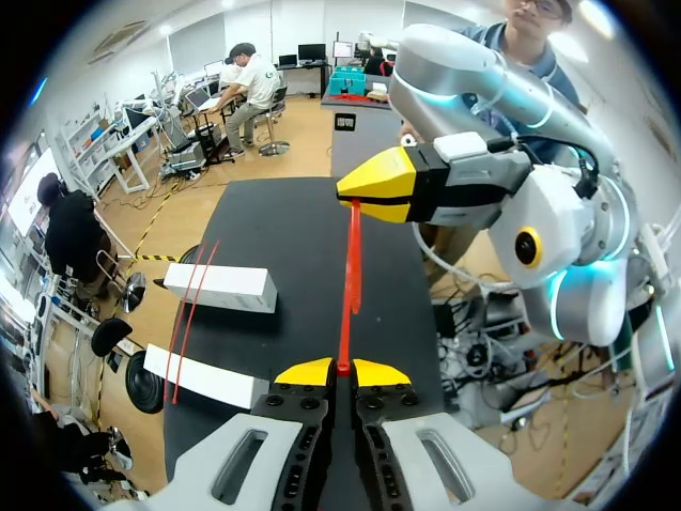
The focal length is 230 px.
> The white box at [218, 285] — depth? Answer in m. Digits only.
0.43
> Does the surface at [223, 129] appear deeper in the image than the surface at [483, 371]?
yes
> Along the camera's optical axis, how much farther is the surface at [346, 130] than the surface at [237, 303]? Answer in m. Digits only.
1.10
> What is the distance between the camera and the surface at [355, 127]? Answer in m. Digits only.
1.54
> Could you estimate how far the surface at [453, 183] is from the camera? Answer in m. Digits only.
0.13
> Please verify whether the lens is less than 2.2 m from the surface at [288, 106].
no
> Q: distance between the surface at [237, 303] and the white box at [218, 285]? Answer in m. Digits only.
0.07
